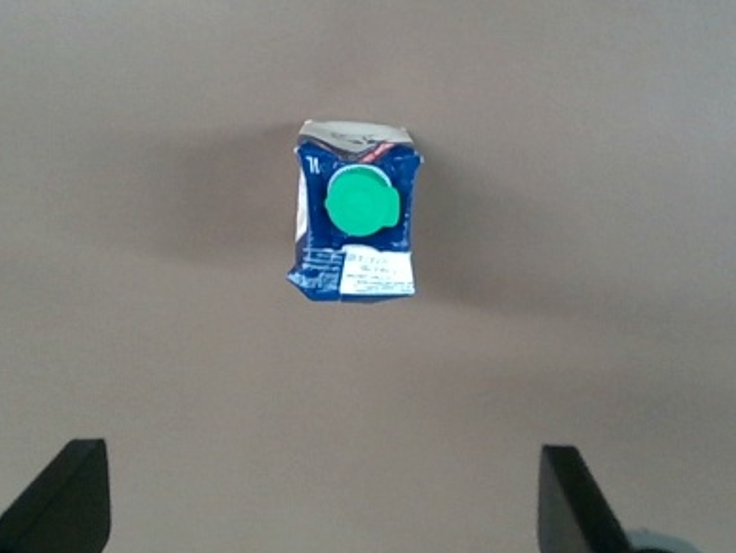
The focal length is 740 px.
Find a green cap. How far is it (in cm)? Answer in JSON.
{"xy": [358, 203], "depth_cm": 34.2}
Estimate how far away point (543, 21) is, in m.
0.528
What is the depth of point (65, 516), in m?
0.128
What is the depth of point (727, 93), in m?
0.537
